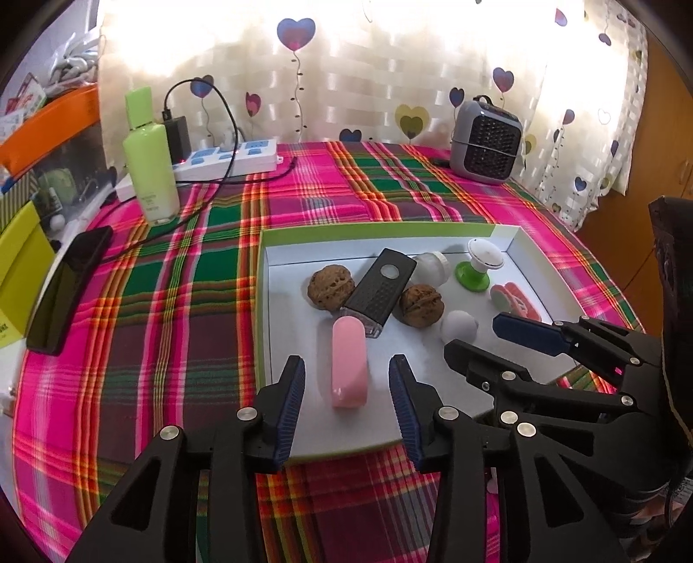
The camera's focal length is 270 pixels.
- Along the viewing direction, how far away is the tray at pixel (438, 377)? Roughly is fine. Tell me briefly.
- Roughly 6in.
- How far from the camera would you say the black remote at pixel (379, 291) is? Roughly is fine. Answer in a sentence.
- The depth is 6in.
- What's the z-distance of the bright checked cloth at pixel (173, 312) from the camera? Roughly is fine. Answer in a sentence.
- It's about 7in away.
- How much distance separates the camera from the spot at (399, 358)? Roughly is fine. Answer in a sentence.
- It's about 4in away.
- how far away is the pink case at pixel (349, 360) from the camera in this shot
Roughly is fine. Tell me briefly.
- 5in from the camera.
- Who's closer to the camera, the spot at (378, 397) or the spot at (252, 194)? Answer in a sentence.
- That would be the spot at (378, 397).
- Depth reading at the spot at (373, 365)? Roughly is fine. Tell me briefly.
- Roughly 6in from the viewpoint.
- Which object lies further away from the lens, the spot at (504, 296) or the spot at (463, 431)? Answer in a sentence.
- The spot at (504, 296) is farther.
